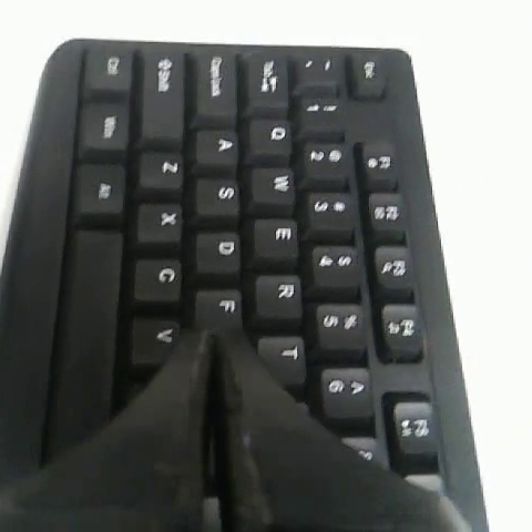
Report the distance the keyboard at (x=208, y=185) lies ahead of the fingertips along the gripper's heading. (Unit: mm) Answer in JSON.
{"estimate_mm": 77}
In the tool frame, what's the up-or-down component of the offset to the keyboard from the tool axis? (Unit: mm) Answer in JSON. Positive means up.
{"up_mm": 28}
